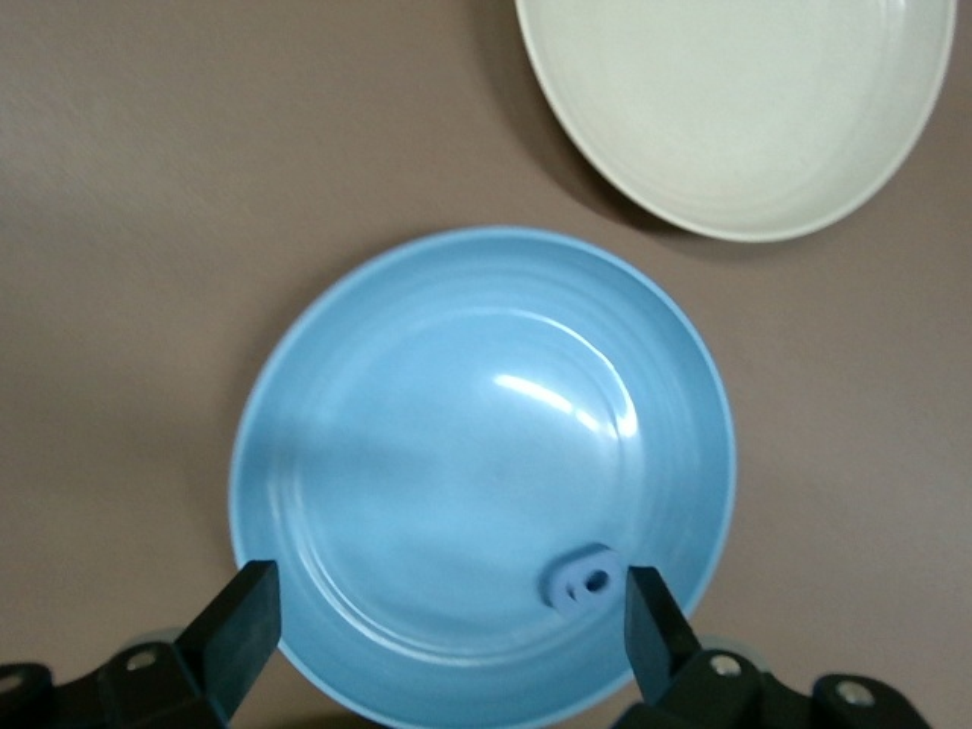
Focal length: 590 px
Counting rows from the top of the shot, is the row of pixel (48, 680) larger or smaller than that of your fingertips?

larger

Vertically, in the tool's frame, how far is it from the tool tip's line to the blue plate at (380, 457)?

2.2 cm up

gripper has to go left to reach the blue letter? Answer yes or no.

no

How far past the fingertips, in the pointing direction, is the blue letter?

8.6 cm

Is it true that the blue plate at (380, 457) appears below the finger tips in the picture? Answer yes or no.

no

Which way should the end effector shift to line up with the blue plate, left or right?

left

